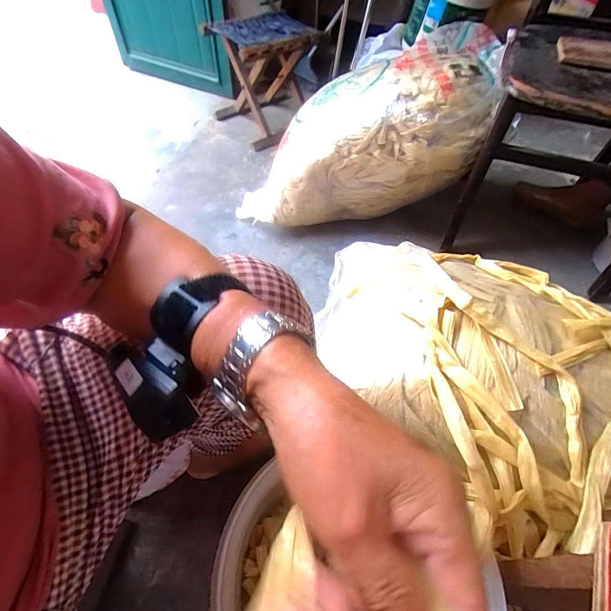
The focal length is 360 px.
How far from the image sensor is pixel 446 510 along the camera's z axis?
0.466 feet

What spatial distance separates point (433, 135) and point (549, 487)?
0.646m

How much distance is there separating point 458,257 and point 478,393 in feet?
1.047

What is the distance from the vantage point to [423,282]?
589 millimetres

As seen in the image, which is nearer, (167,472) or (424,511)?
(424,511)

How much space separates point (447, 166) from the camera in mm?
786

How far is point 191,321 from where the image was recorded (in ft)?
0.680

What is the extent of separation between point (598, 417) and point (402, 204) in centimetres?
60.8

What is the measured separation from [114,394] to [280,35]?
50.92 inches

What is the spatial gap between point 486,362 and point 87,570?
47.6 centimetres

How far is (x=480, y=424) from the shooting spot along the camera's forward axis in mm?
462

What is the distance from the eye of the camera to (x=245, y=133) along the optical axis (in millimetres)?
1290

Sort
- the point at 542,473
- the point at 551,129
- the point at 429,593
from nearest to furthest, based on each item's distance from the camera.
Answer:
the point at 429,593 → the point at 542,473 → the point at 551,129

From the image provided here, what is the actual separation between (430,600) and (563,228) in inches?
46.83

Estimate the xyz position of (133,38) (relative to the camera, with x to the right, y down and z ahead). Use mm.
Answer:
(-678, -1049, 1423)

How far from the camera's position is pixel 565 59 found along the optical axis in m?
0.684

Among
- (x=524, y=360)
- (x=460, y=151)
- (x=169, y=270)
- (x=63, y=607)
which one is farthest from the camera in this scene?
(x=460, y=151)

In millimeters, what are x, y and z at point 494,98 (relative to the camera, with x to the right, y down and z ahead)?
(391, -429, 749)

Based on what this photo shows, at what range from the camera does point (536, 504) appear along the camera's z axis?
431 mm

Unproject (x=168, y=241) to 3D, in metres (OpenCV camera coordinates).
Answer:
(-0.094, -0.044, 0.250)

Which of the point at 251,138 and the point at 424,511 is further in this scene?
the point at 251,138

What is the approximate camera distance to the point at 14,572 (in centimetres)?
22.9

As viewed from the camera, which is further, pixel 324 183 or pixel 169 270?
pixel 324 183
